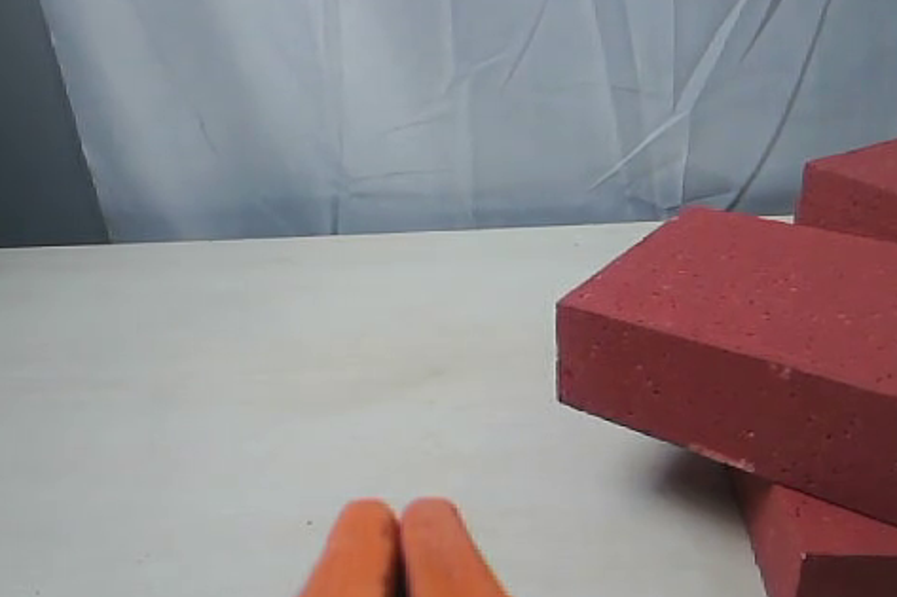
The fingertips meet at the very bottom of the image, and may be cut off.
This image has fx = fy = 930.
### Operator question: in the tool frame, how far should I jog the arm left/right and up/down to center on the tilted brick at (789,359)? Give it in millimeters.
The gripper should go 131 mm to the right and 48 mm down.

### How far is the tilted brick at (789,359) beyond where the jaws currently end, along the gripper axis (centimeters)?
About 19 cm along the axis.

